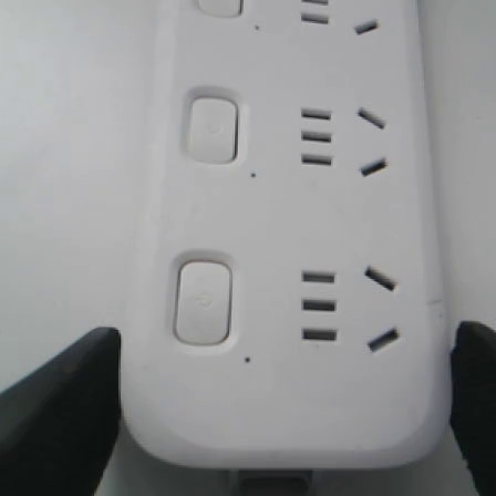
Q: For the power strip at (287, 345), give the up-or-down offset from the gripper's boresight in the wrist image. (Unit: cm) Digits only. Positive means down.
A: -1.1
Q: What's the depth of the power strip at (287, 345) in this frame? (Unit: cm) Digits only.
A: 11.5
